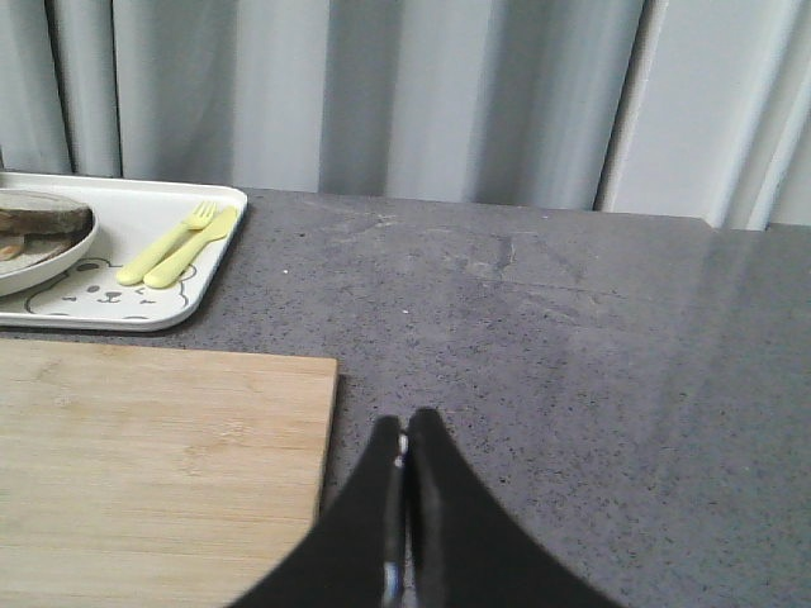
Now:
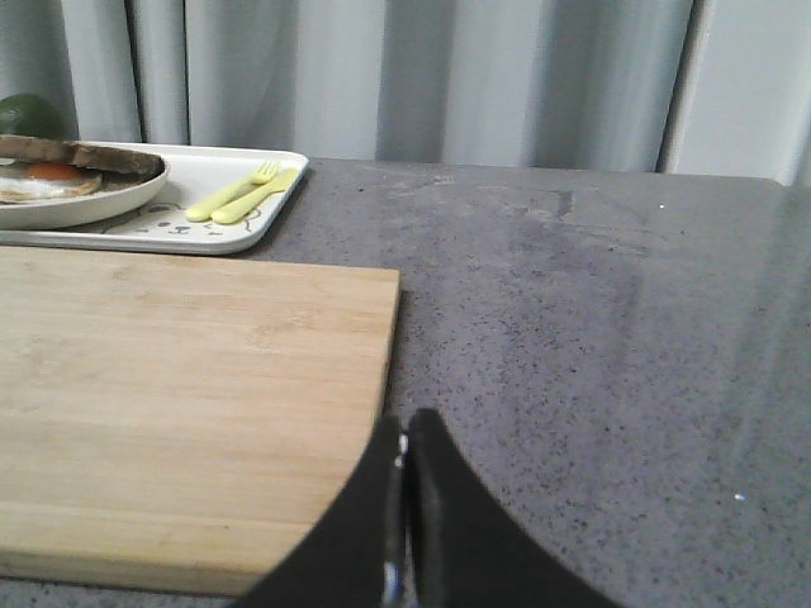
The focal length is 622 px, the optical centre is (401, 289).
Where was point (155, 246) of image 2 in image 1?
[83, 325]
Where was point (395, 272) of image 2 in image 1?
[333, 363]
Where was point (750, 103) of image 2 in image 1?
[685, 149]
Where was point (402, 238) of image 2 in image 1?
[342, 303]
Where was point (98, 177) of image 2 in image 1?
[20, 238]
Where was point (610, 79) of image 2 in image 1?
[552, 120]
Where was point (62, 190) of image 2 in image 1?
out of view
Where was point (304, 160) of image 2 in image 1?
[244, 197]
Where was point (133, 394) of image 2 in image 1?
[58, 548]
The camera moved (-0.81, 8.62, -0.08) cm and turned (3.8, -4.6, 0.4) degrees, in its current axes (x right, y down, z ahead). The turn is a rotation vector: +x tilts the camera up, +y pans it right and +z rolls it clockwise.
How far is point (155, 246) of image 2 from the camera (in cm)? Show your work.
Match in image 1: (83, 325)
Lens distortion: small
With the camera's turn undone = (83, 325) rotated by (-3.8, 4.6, -0.4) degrees = (142, 367)
Parallax in y = 367 − 246 = 121 px
Pixels from centre = 367 − 289 = 78 px
Depth = (focal length × move down − pixels from centre × move ahead) ÷ parallax = (622 × 8.62 − 78 × (-0.08)) ÷ 121 = (5361.64 − (-6.24)) ÷ 121 = 5367.88 ÷ 121 = 44.4 cm
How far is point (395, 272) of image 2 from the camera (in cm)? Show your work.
Match in image 1: (333, 363)
Lens distortion: small
With the camera's turn undone = (333, 363) rotated by (-3.8, 4.6, -0.4) degrees = (383, 405)
Parallax in y = 405 − 272 = 133 px
Pixels from centre = 405 − 289 = 116 px
Depth = (focal length × move down − pixels from centre × move ahead) ÷ parallax = (622 × 8.62 − 116 × (-0.08)) ÷ 133 = (5361.64 − (-9.28)) ÷ 133 = 5370.92 ÷ 133 = 40.4 cm
